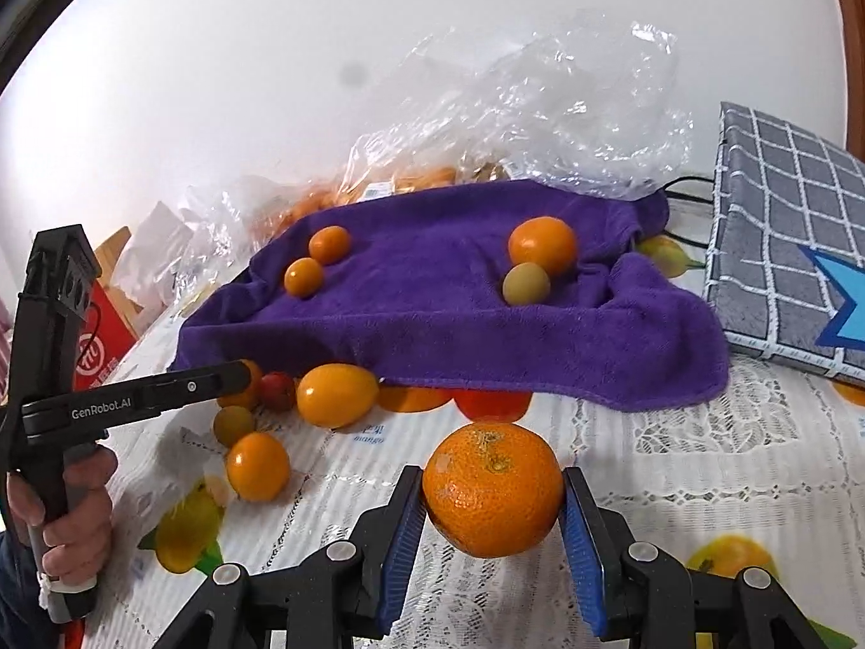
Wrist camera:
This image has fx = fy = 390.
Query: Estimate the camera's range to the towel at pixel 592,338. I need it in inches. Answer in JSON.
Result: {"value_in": 6.2}
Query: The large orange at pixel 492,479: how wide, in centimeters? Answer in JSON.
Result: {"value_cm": 3.9}
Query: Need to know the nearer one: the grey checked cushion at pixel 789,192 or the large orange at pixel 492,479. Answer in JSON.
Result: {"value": "large orange"}
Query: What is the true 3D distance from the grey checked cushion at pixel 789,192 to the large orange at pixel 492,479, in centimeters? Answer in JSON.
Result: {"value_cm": 32.1}
